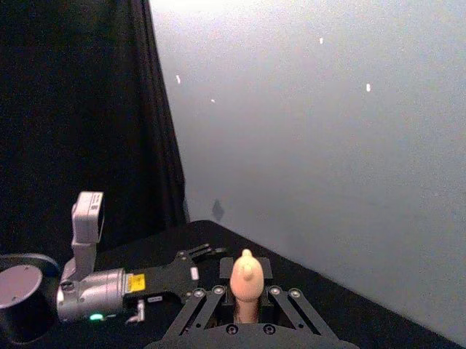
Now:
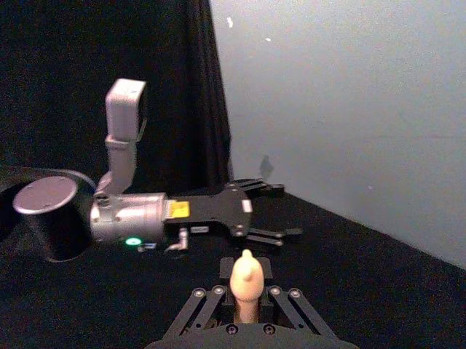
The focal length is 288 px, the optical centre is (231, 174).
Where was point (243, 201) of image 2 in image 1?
[191, 269]
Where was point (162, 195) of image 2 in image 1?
[121, 270]
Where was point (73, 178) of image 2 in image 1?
[38, 265]
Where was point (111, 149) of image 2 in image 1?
[75, 249]
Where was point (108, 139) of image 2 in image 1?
[73, 243]
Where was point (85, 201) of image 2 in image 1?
[51, 286]
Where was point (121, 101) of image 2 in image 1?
[84, 217]
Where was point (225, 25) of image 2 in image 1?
[174, 81]
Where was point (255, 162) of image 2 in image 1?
[208, 205]
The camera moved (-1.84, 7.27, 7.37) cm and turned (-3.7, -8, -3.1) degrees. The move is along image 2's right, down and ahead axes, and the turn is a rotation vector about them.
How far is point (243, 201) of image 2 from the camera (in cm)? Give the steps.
Same point in image 1: (191, 269)
Lens distortion: small
With the camera's turn undone = (191, 269) rotated by (3.7, 8, 3.1) degrees = (227, 247)
Shift in y = 247 - 201 = 46 px
Pixels from centre = 247 - 174 = 73 px
Depth = (focal length * move down - pixels from centre * move ahead) / shift = (288 * 7.27 - 73 * 7.37) / 46 = (2093.76 - 538.01) / 46 = 1555.75 / 46 = 33.8 cm
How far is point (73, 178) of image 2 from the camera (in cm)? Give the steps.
Same point in image 1: (38, 265)
Lens distortion: small
With the camera's turn undone = (38, 265) rotated by (3.7, 8, 3.1) degrees = (90, 230)
Shift in y = 230 - 178 = 52 px
Pixels from centre = 230 - 174 = 56 px
Depth = (focal length * move down - pixels from centre * move ahead) / shift = (288 * 7.27 - 56 * 7.37) / 52 = (2093.76 - 412.72) / 52 = 1681.04 / 52 = 32.3 cm
